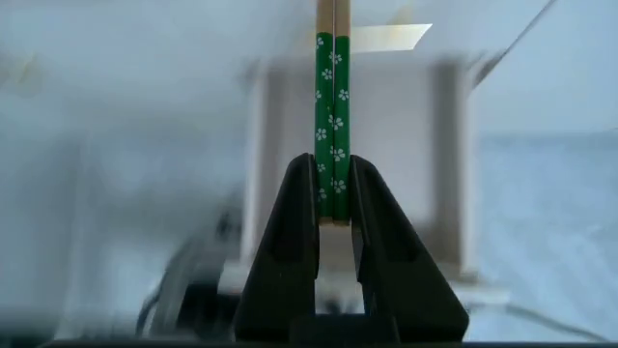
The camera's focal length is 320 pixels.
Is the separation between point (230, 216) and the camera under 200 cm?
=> Yes.
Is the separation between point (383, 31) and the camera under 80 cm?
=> Yes.
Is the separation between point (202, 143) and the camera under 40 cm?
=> No.
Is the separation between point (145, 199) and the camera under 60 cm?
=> No.
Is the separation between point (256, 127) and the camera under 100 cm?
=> Yes.
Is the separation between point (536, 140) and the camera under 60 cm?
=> No.
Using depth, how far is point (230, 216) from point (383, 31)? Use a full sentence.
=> The estimated distance from point (383, 31) to point (230, 216) is 83.0 cm.
